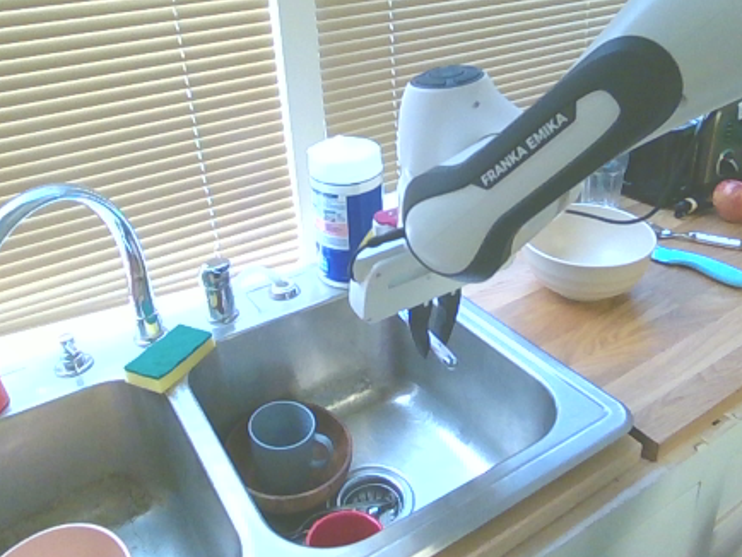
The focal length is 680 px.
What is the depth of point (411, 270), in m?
0.704
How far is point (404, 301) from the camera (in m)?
0.718
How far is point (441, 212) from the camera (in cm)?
52.2
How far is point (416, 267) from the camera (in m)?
0.706
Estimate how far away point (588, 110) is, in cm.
43.4
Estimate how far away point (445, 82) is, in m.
0.604
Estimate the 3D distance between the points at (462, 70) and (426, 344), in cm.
32.9
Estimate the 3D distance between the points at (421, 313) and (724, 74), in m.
0.432
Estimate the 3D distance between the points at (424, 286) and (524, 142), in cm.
29.4
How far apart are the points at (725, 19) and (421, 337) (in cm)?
49.4
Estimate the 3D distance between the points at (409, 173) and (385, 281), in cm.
11.8
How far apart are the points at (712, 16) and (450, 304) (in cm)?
45.4
